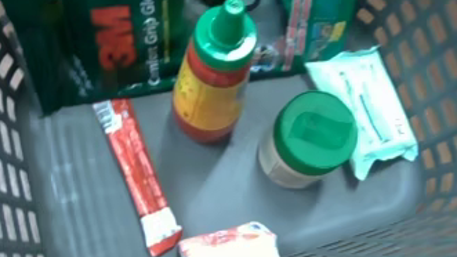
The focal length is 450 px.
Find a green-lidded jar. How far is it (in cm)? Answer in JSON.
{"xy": [307, 145], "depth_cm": 35.1}
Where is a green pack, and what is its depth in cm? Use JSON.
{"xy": [104, 6], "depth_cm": 34.0}
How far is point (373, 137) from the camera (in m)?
0.422
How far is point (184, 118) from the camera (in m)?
0.368
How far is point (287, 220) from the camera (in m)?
0.416
